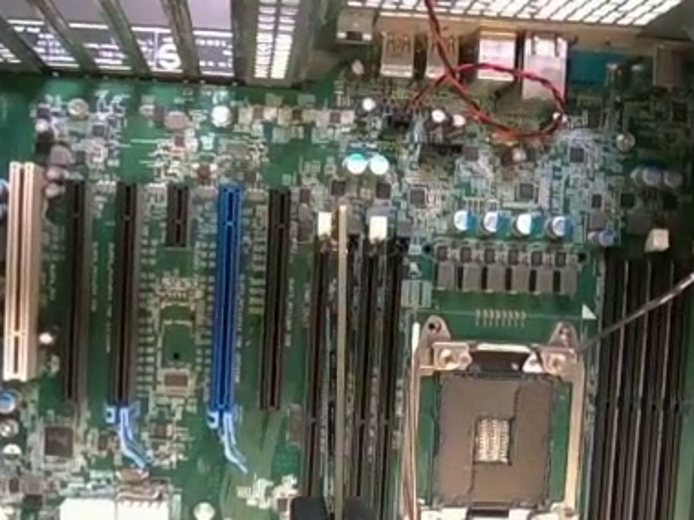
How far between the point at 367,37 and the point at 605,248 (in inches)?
5.27

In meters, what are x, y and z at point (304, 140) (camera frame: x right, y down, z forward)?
(-0.018, -0.049, 0.300)

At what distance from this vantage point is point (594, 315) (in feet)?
1.04

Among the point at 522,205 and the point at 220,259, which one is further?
the point at 522,205

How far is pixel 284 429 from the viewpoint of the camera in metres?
0.29

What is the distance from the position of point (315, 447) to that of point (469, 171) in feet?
0.43

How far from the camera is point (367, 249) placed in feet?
0.98

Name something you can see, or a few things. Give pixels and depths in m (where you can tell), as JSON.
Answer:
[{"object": "ram", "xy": [341, 379]}, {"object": "silver processor socket", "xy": [493, 434], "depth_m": 0.307}]

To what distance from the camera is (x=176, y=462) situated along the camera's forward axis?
0.29 m

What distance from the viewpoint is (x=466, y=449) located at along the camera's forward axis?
1.000ft

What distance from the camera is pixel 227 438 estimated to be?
0.913ft

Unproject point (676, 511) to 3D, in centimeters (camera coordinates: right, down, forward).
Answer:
(14.2, 10.9, 31.8)

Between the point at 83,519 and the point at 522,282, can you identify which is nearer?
the point at 83,519

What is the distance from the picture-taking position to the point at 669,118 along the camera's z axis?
1.063 feet

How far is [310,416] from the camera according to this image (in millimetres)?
294

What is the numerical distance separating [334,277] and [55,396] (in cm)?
12.5

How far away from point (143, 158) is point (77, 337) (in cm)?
7.7
